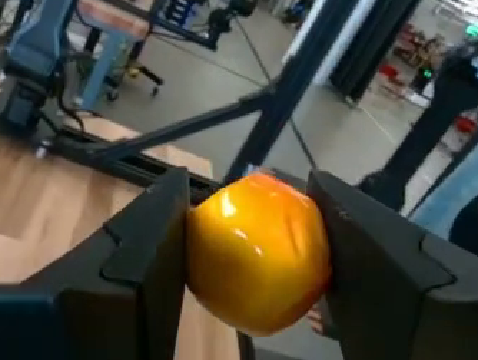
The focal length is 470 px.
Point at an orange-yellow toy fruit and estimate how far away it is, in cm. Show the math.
Position in the image: (258, 250)
Opposite edges: (224, 188), (291, 324)
Apparent size = √((291 - 224)² + (324 - 188)²) = 152 px
Real size ≈ 2.9 cm
Distance = focal length · real size / apparent size = 470 · 2.9 / 152 = 9.0 cm
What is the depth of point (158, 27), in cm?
181.5
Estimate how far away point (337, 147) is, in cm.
437.7
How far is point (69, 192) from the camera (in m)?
0.668
